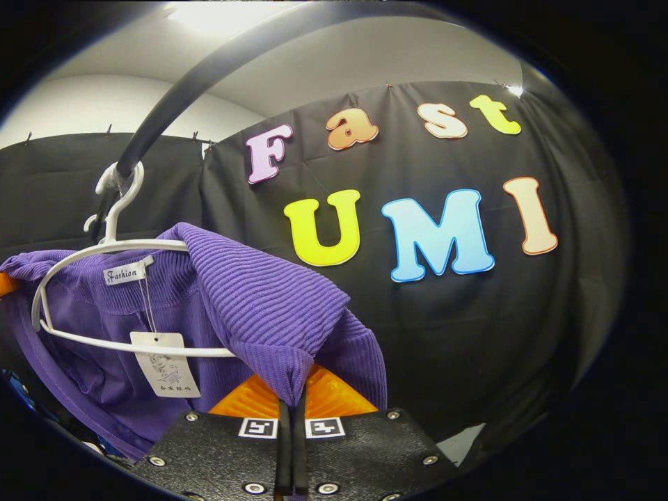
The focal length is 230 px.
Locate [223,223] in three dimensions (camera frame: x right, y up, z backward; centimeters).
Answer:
(-53.9, 15.5, -100.2)

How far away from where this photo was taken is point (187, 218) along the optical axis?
3.293ft

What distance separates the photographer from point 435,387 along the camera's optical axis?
591mm

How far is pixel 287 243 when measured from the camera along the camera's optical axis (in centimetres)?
91.2

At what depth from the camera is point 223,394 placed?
0.404 ft

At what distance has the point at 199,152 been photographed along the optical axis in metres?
1.16

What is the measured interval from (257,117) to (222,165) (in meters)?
1.78

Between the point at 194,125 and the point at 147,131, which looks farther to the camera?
the point at 194,125

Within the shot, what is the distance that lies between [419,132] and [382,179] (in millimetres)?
296

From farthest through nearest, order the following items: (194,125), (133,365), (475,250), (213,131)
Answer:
(213,131), (194,125), (475,250), (133,365)

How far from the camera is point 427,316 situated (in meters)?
0.66

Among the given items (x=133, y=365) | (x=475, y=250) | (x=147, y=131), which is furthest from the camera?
(x=475, y=250)

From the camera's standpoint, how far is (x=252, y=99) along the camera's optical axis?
2.00 metres

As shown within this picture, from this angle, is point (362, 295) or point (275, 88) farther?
point (275, 88)

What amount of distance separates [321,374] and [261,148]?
1.18 metres

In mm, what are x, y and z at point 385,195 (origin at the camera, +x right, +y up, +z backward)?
(193, 224, -788)

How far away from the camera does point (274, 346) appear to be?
9.5cm

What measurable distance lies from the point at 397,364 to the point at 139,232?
128.6 cm

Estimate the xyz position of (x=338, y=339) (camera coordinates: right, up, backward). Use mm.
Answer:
(5, -62, -129)

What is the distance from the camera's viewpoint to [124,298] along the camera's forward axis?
120 millimetres

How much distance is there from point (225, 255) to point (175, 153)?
4.736 ft

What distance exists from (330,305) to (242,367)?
9.3cm

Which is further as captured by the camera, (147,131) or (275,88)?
(275,88)
